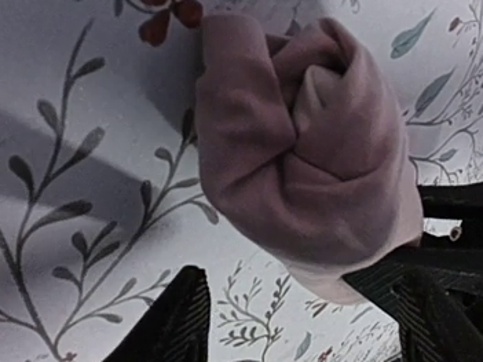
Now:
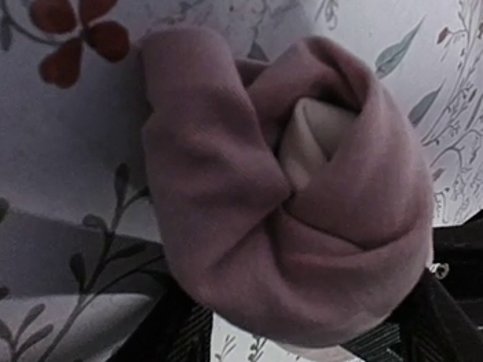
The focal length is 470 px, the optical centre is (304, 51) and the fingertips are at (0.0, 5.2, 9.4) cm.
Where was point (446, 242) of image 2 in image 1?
[446, 199]
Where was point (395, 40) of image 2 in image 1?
[409, 26]
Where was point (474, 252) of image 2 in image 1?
[473, 209]
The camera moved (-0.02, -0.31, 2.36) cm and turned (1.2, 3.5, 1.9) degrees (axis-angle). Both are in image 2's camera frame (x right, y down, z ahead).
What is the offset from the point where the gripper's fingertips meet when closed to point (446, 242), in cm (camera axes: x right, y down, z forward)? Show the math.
Same point in image 1: (446, 199)
Lens distortion: too large to triangulate
Depth by eye ~ 11.3 cm
Right of the camera ~ 3.8 cm
Down from the camera ~ 5.1 cm
Offset = (right, down, depth) - fingertips = (3.8, 5.1, 11.3) - (0.0, 5.2, 9.4) = (3.8, -0.1, 1.9) cm
Would closing now pinch that exact spot? no
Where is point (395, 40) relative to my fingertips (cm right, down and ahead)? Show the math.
Same point in image 1: (409, 26)
Lens distortion: too large to triangulate
Depth by eye ~ 12.8 cm
Right of the camera = (x - centre x) * depth / focal length = (395 - 304) * 12.8 / 470 = 2.5 cm
Down from the camera = (y - centre y) * depth / focal length = (40 - 51) * 12.8 / 470 = -0.3 cm
Offset = (right, down, depth) - fingertips = (2.5, -0.3, 12.8) - (0.0, 5.2, 9.4) = (2.5, -5.5, 3.4) cm
Would closing now pinch that exact spot? no
